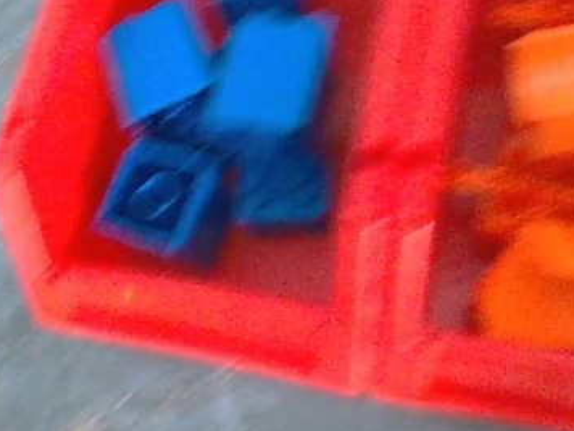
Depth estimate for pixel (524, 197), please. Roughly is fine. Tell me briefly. Close to 205mm.
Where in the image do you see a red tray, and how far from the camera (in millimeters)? (191, 318), 203mm
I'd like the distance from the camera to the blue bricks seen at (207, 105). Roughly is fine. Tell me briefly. That's 209mm.
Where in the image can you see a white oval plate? I don't see any white oval plate in this image.
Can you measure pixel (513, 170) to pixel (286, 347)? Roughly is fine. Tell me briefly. approx 91mm
